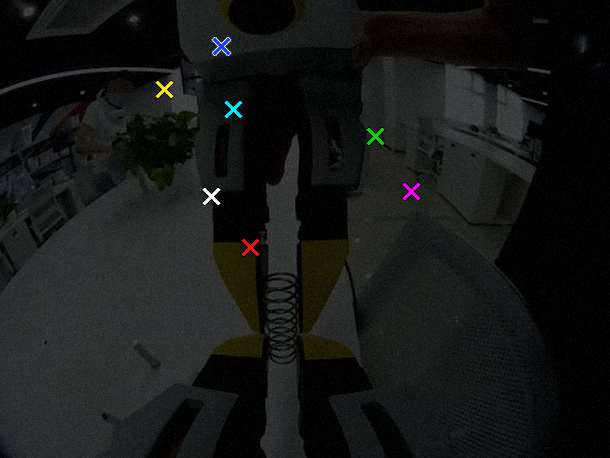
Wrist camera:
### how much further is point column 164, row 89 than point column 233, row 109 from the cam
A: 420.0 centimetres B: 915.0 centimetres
A

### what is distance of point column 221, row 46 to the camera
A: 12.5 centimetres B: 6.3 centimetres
B

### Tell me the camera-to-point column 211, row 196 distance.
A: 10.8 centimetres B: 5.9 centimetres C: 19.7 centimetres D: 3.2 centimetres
A

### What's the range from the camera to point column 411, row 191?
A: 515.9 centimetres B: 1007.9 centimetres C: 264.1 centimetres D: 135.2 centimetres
C

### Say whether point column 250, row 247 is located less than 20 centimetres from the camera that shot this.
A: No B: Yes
B

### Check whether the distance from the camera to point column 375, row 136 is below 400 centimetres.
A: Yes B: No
B

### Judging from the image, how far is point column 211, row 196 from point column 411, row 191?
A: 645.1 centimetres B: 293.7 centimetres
B

